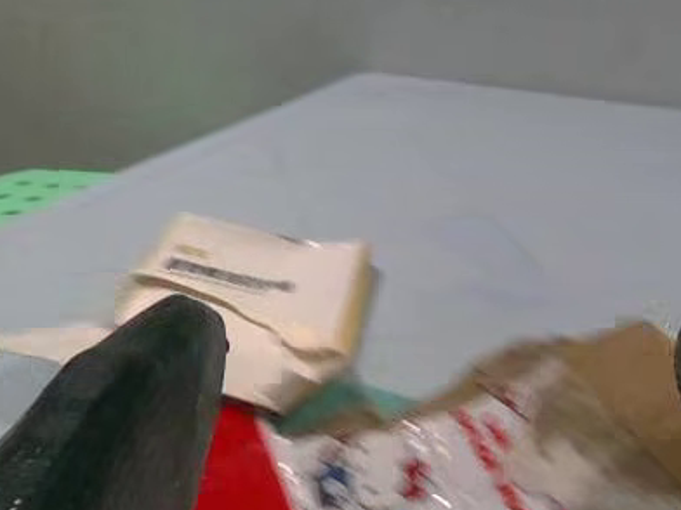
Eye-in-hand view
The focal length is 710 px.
Query: Distance from camera: which is greater, the surface at (75, 103) or the surface at (600, 477)?
Result: It's the surface at (75, 103).
Query: Q: distance between the surface at (410, 271) and the surface at (75, 103) (meters)?
Result: approx 0.747 metres
Query: camera to the surface at (73, 87) distance pls
I need it in meters.
Result: The camera is 0.945 metres from the surface at (73, 87).
